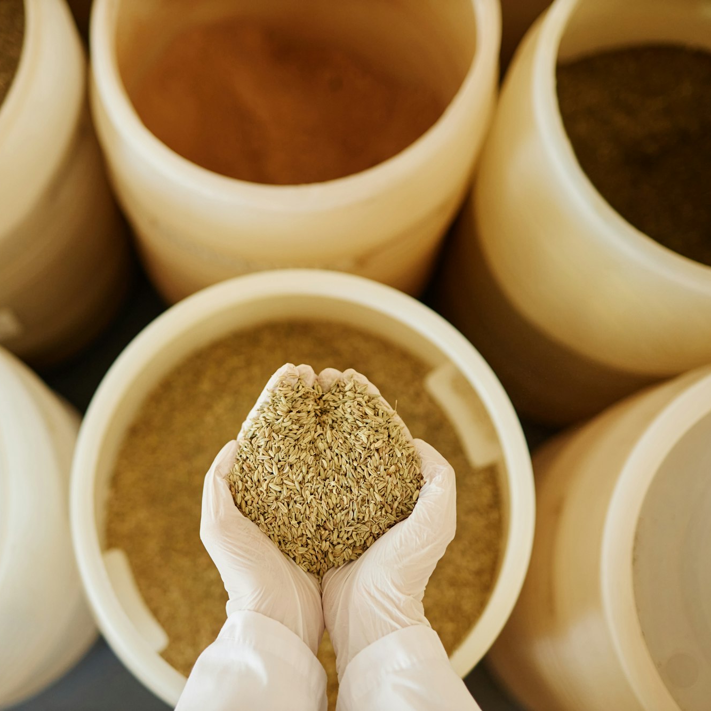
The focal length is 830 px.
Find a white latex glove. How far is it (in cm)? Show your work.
Pixel: (392, 568)
Edges: (337, 670), (452, 470)
Apparent size = √((452 - 337)² + (670 - 470)²) = 231 px
Actual size ≈ 18.2 cm
Depth = focal length · actual size / apparent size = 830 · 18.2 / 231 = 65.4 cm
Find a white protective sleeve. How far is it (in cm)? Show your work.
Pixel: (255, 669)
Edges: (189, 676), (321, 667)
Apparent size = √((321 - 189)² + (676 - 667)²) = 132 px
Actual size ≈ 9.8 cm
Depth = focal length · actual size / apparent size = 830 · 9.8 / 132 = 61.6 cm
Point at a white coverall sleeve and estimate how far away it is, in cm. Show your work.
Pixel: (403, 676)
Edges: (343, 676), (457, 676)
Apparent size = 457 - 343 = 114 px
Actual size ≈ 8.5 cm
Depth = focal length · actual size / apparent size = 830 · 8.5 / 114 = 61.9 cm
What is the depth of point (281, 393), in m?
0.633
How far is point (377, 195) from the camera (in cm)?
69.5
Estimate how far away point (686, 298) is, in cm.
69.4
